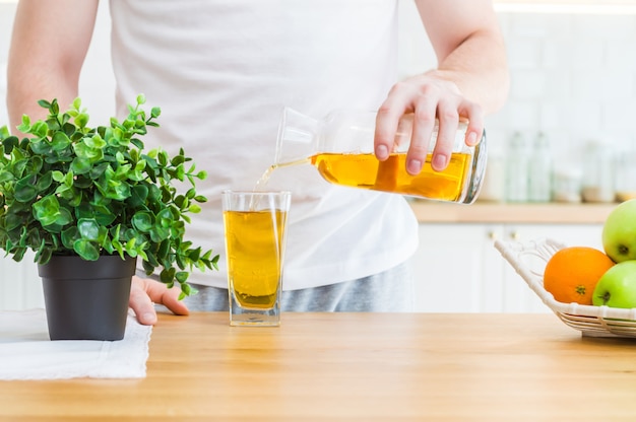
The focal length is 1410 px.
The distance between the lens and the black plastic flower pot is 1.40 meters.
The z-distance from the camera to the orange fruit is 1.54 meters.
In this image, the depth of the glass jug of juice is roughly 1.54 meters.
From the camera's viewpoint, the closer of pixel 307,44 and the tall drinking glass is the tall drinking glass.
Going straight from the glass bottle on counter at 517,168 to pixel 307,44 covers 1.76 meters.
The camera is separated from the glass bottle on counter at 517,168 by 3.63 meters.
